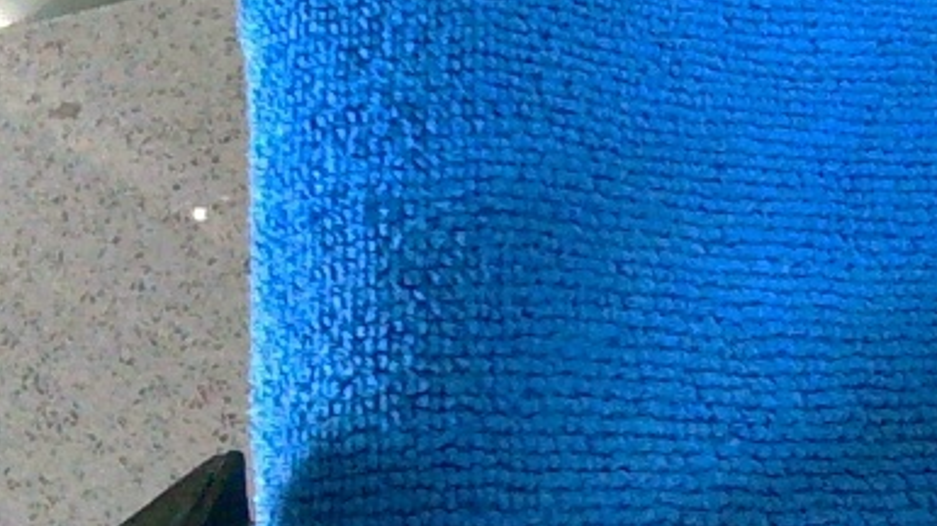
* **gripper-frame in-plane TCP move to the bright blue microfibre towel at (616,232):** left by 0.0 in, up by 0.8 in
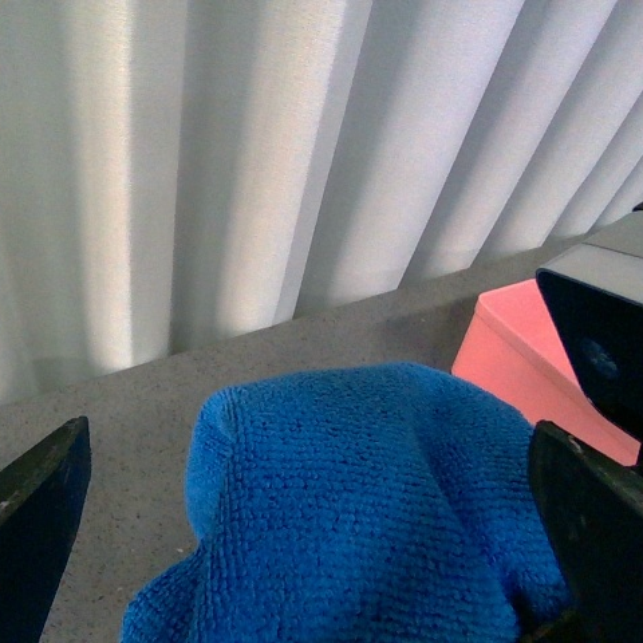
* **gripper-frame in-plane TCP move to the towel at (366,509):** right by 0.4 in, down by 0.3 in
